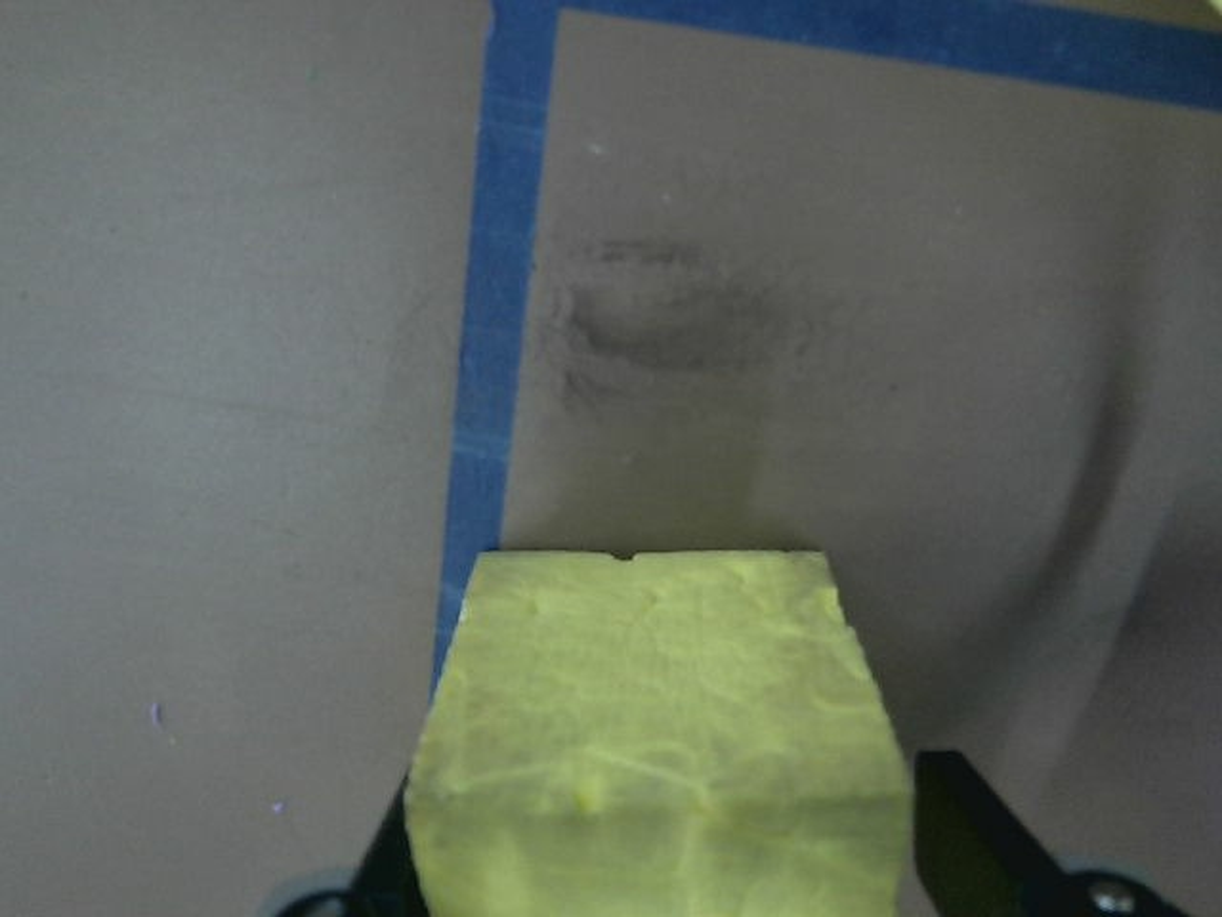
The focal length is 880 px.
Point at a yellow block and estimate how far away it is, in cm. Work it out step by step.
Location: (659, 740)
Edges: (424, 734), (892, 734)
Span in the image = 892 − 424 = 468 px
Real span ≈ 6.0 cm
Distance from the camera = focal length × real span / span in the image = 880 × 6.0 / 468 = 11.3 cm
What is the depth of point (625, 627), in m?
0.135
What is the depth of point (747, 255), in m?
0.141
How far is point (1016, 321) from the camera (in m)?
0.143
